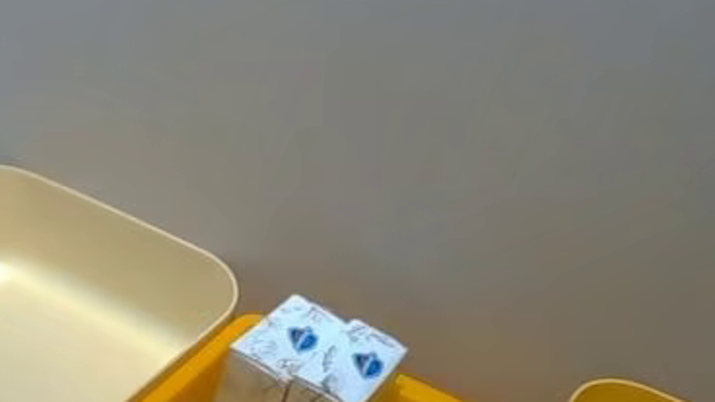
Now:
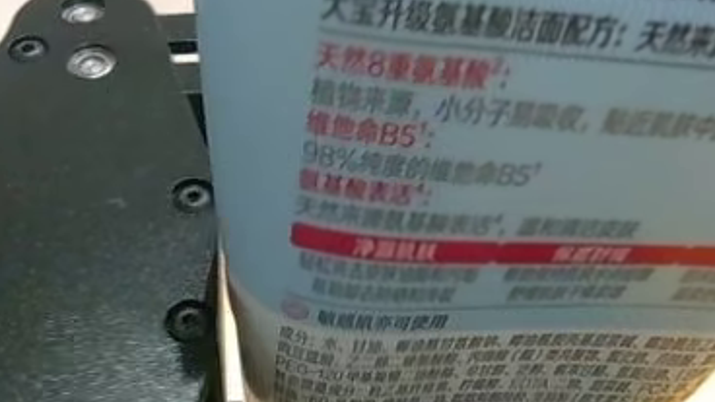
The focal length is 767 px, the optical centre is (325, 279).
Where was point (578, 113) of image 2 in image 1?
out of view
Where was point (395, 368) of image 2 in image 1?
out of view
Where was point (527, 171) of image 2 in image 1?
out of view
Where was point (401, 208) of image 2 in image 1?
out of view
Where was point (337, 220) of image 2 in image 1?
out of view
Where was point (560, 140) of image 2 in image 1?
out of view
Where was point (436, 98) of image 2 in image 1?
out of view
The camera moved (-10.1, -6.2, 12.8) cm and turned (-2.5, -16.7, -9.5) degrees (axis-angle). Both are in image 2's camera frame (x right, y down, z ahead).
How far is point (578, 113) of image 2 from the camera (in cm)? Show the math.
Same point in image 1: out of view, so can't triangulate
Depth by eye ≈ 7.6 cm
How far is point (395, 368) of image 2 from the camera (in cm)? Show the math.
Same point in image 1: out of view, so can't triangulate
Depth by eye ≈ 10.4 cm
